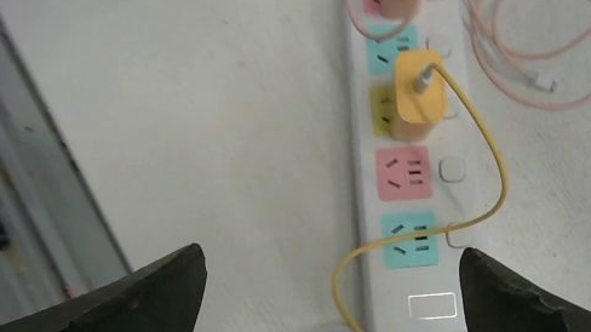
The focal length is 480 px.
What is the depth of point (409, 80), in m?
0.267
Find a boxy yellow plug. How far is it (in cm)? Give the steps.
Pixel: (420, 89)
Edges: (416, 141), (422, 50)
Size in the image = sqrt((422 - 416)^2 + (141 - 50)^2) = 91 px
True size: about 5.4 cm
Distance from the camera = focal length * true size / size in the image = 480 * 5.4 / 91 = 28.5 cm
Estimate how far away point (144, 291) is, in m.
0.108
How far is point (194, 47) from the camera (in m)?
0.342
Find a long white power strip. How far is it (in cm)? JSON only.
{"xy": [430, 305], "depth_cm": 29.0}
